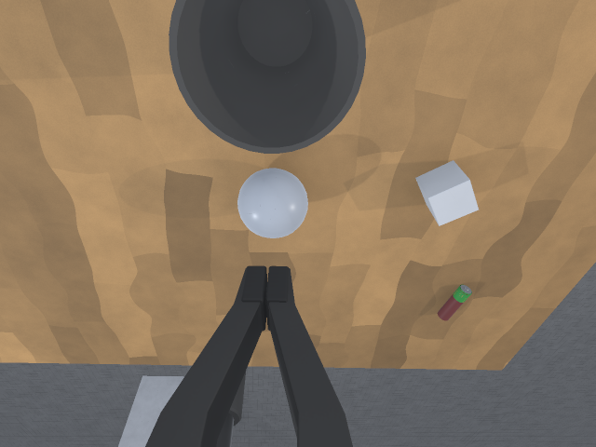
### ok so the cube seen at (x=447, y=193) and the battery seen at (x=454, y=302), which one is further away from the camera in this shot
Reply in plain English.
The battery is deeper.

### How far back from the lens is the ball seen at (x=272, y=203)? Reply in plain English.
Around 243 millimetres.

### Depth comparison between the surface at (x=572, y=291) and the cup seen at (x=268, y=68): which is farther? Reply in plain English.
The surface at (x=572, y=291), by depth.

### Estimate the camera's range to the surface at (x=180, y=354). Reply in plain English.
451 millimetres, roughly.

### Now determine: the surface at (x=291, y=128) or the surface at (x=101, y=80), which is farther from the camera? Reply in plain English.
That's the surface at (x=101, y=80).

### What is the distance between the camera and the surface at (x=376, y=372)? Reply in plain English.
I'd say 1872 millimetres.

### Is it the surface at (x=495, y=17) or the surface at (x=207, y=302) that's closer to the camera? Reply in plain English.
The surface at (x=495, y=17) is nearer.

